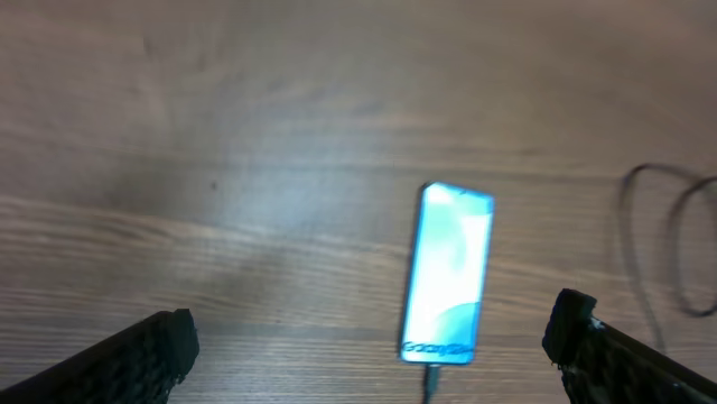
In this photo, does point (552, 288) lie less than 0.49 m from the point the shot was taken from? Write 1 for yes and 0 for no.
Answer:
1
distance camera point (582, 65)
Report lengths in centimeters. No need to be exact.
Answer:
Around 42 cm.
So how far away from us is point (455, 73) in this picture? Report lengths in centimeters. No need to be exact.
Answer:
Around 35 cm.
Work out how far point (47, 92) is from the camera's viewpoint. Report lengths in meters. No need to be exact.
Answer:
Around 0.23 m.
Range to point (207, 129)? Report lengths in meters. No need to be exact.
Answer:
Around 0.27 m.
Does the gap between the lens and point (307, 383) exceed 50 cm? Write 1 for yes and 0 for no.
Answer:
0
